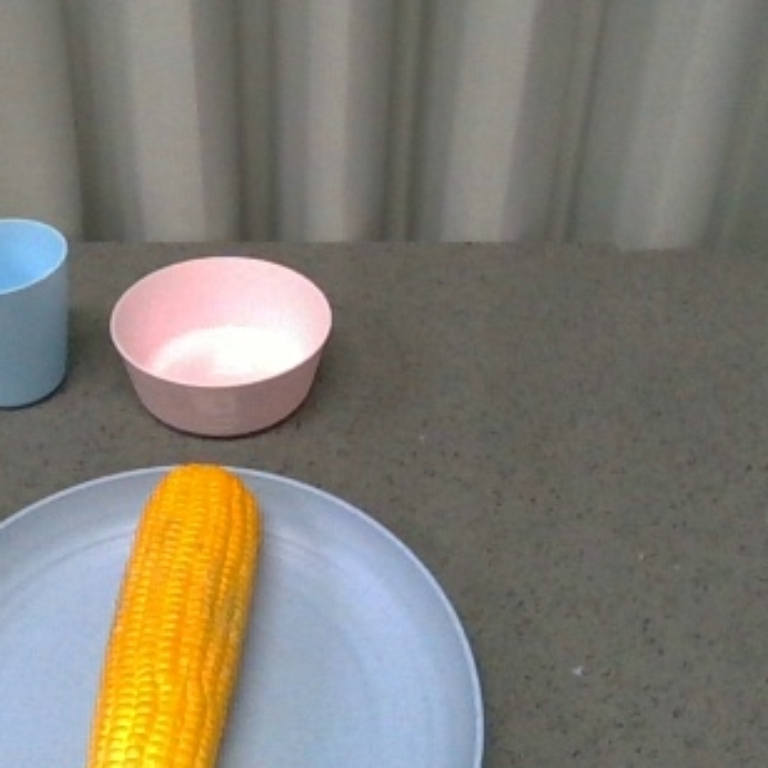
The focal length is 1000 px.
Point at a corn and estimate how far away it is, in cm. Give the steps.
Location: (178, 642)
Opposite edges: (107, 642), (237, 667)
Apparent span = √((237 − 107)² + (667 − 642)²) = 132 px
Actual span ≈ 4.8 cm
Distance from the camera = focal length × actual span / apparent span = 1000 × 4.8 / 132 = 36.4 cm
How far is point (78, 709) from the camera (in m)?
0.377
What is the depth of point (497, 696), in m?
0.392
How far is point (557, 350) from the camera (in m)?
0.590
